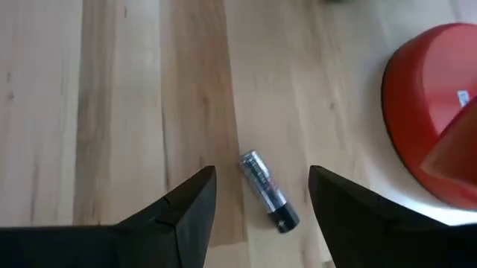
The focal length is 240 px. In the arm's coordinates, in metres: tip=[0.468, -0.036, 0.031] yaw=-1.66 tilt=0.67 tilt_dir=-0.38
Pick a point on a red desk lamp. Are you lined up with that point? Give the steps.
Red desk lamp: at (429, 81)
Where the gripper would land if it went straight down: (245, 182)
Gap right in the picture ≈ 0.125 m
Gap up in the picture ≈ 0.070 m
Picture right, in the arm's axes = (cos(yaw), sin(yaw)) = (cos(-1.66), sin(-1.66)) = (-0.089, -0.996)
Picture up, in the arm's axes = (-sin(yaw), cos(yaw)) = (0.996, -0.089)
Move = gap right × picture right + gap up × picture up = 0.125 × (-0.089, -0.996) + 0.070 × (0.996, -0.089) = (0.059, -0.131) m
New position = tip + move = (0.468, -0.036) + (0.059, -0.131) = (0.527, -0.167) m
Length of the move = √(0.059² + (-0.131)²) = 0.144 m
Lined up (within 0.02 m)? 0.144 ≥ 0.02, so no
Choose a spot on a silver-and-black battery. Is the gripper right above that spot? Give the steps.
Silver-and-black battery: at (280, 211)
Where the gripper would land if it went straight down: (245, 182)
Gap right in the picture ≈ 0.019 m
Gap up in the picture ≈ -0.016 m
Picture right, in the arm's axes = (cos(yaw), sin(yaw)) = (cos(-1.66), sin(-1.66)) = (-0.089, -0.996)
Picture up, in the arm's axes = (-sin(yaw), cos(yaw)) = (0.996, -0.089)
Move = gap right × picture right + gap up × picture up = 0.019 × (-0.089, -0.996) + (-0.016) × (0.996, -0.089) = (-0.018, -0.018) m
New position = tip + move = (0.468, -0.036) + (-0.018, -0.018) = (0.450, -0.054) m
Length of the move = √((-0.018)² + (-0.018)²) = 0.025 m
Lined up (within 0.02 m)? 0.025 ≥ 0.02, so no
